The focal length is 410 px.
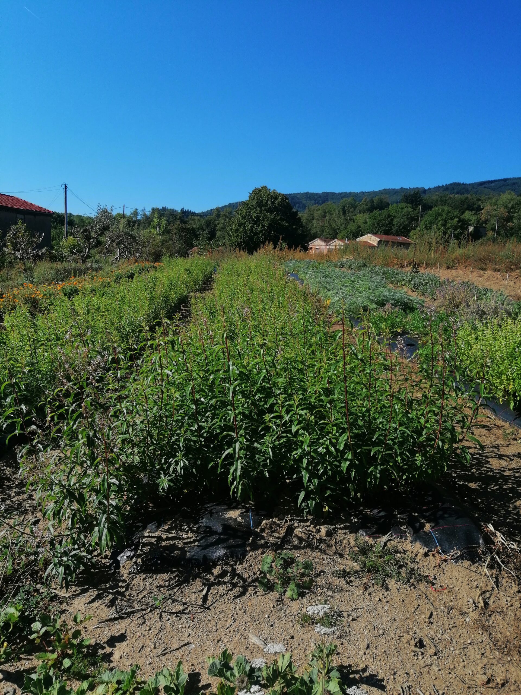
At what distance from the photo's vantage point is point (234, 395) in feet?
9.05

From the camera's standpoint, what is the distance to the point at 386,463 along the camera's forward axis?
2623mm

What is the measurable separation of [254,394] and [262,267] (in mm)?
10320

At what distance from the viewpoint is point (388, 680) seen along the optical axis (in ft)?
5.98

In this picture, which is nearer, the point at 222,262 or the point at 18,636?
the point at 18,636

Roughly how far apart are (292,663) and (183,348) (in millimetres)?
2060

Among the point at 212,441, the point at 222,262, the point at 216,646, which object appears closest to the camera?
the point at 216,646

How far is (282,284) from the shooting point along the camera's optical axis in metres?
8.91

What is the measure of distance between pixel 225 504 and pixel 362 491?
0.97m

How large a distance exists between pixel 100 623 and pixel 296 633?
3.43 feet

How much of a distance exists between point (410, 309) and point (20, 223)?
61.8 feet

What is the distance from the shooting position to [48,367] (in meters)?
4.55

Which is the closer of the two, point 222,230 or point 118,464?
point 118,464

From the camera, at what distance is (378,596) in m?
2.26

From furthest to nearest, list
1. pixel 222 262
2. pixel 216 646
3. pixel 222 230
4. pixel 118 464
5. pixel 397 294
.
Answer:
pixel 222 230, pixel 222 262, pixel 397 294, pixel 118 464, pixel 216 646

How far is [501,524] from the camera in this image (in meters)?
2.71

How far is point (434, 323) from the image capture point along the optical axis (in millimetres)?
5707

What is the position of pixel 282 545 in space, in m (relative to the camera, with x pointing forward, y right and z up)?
(2.61, 0.14, -1.25)

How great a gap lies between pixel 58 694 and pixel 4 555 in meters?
1.03

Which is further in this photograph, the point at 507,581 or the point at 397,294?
the point at 397,294

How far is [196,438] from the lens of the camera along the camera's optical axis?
2.77m

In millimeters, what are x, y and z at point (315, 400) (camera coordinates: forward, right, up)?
(2721, 366, -350)

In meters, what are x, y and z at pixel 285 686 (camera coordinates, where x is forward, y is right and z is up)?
(1.78, 0.11, -1.46)
